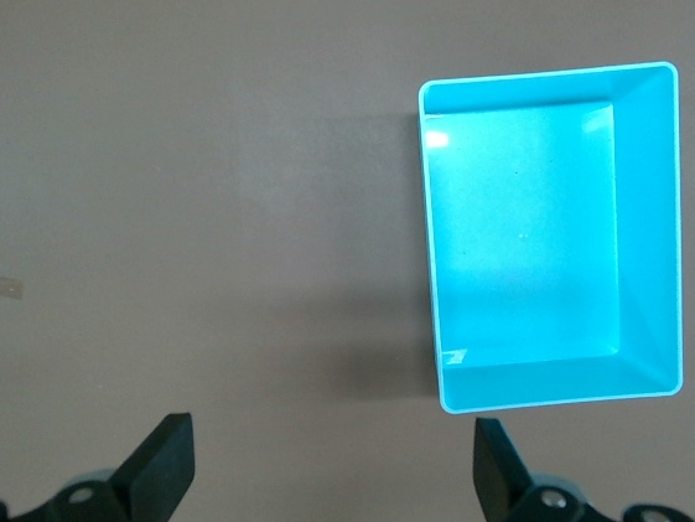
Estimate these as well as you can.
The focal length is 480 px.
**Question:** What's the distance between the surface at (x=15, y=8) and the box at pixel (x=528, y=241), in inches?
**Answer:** 24.7 inches

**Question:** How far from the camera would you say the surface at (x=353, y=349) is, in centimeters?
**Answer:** 56.6 centimeters

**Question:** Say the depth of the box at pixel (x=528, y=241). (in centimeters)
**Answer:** 54.5 centimeters

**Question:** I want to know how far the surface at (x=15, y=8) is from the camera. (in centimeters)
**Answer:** 53.8 centimeters

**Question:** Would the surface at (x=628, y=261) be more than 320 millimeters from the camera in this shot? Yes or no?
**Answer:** Yes

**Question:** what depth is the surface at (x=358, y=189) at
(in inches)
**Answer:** 21.4 inches

